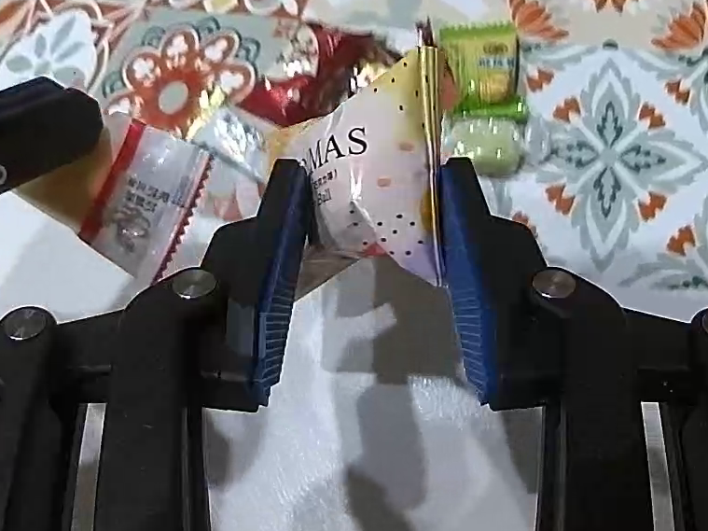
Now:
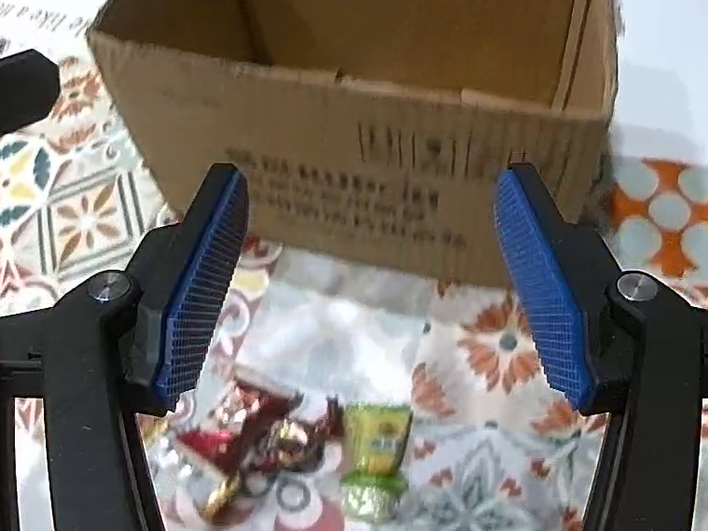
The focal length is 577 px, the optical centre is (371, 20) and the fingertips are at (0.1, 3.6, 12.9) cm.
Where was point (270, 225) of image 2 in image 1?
out of view
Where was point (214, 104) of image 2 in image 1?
out of view
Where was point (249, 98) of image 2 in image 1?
out of view
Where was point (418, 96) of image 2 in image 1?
out of view
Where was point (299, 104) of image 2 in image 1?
out of view
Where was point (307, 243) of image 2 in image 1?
out of view
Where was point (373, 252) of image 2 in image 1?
out of view
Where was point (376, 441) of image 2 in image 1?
[483, 61]
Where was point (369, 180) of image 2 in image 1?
out of view
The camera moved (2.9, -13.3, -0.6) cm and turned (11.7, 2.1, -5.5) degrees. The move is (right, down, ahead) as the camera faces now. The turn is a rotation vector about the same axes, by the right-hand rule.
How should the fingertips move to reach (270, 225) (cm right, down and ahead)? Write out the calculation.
Match in image 1: out of view, so can't triangulate
Estimated depth ≈ 30.2 cm
Right of the camera ≈ -5.6 cm
Down from the camera ≈ 11.3 cm
Offset = (right, down, depth) − fingertips = (-5.6, 11.3, 30.2) − (0.1, 3.6, 12.9) = (-5.7, 7.7, 17.3) cm
Between the fingers? no
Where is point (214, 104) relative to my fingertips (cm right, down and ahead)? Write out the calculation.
Match in image 1: out of view, so can't triangulate
Estimated depth ≈ 24.0 cm
Right of the camera ≈ -6.8 cm
Down from the camera ≈ 3.6 cm
Offset = (right, down, depth) − fingertips = (-6.8, 3.6, 24.0) − (0.1, 3.6, 12.9) = (-6.9, 0.0, 11.1) cm
Between the fingers? no
